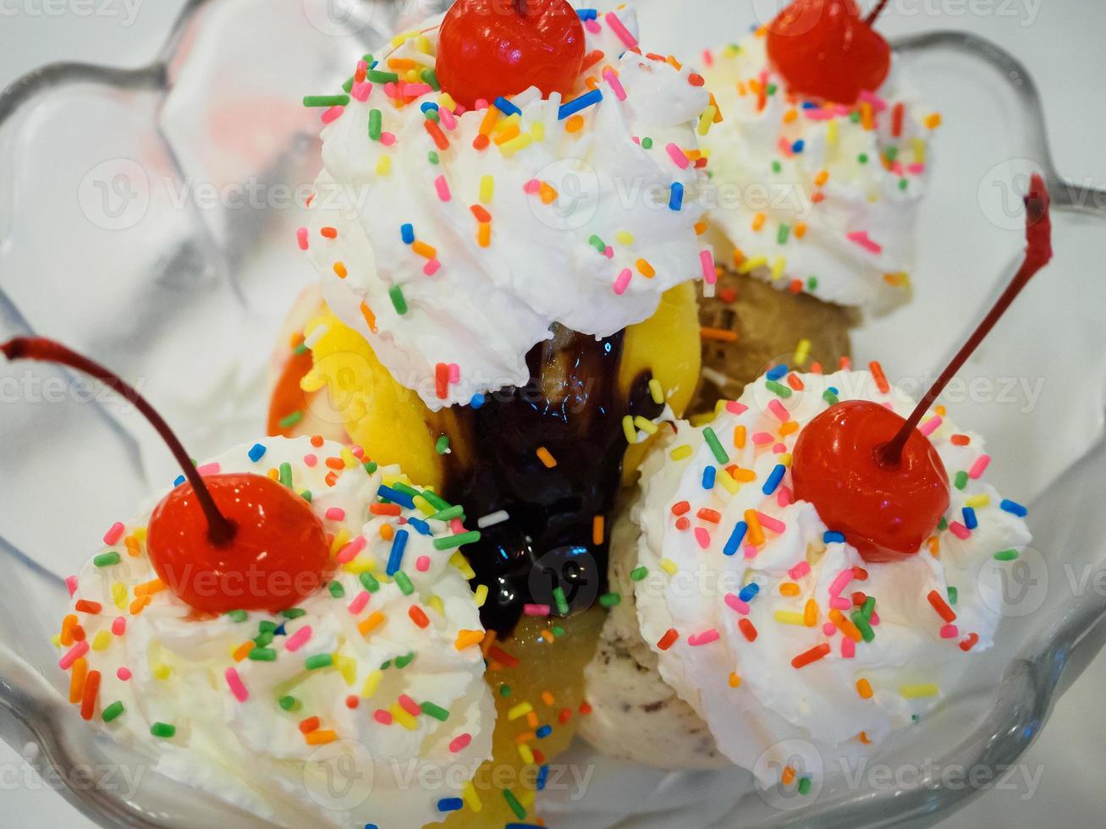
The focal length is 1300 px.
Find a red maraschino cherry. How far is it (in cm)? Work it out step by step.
Location: (890, 447)
Endpoints: (838, 529), (1047, 191)
Apparent size = √((1047 − 838)² + (529 − 191)²) = 397 px
Physical size ≈ 5.4 cm
Depth = focal length × physical size / apparent size = 1300 × 5.4 / 397 = 17.7 cm
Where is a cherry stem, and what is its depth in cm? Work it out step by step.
Location: (989, 321)
Endpoints: (889, 465), (1047, 189)
Apparent size = √((1047 − 889)² + (465 − 189)²) = 318 px
Physical size ≈ 3.9 cm
Depth = focal length × physical size / apparent size = 1300 × 3.9 / 318 = 15.9 cm
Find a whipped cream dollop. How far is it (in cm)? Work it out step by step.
Location: (810, 584)
Endpoints: (644, 491), (969, 670)
Apparent size = √((969 − 644)² + (670 − 491)²) = 371 px
Physical size ≈ 5.2 cm
Depth = focal length × physical size / apparent size = 1300 × 5.2 / 371 = 18.2 cm
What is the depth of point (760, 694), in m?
0.177
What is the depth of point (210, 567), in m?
0.163
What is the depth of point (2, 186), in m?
0.232
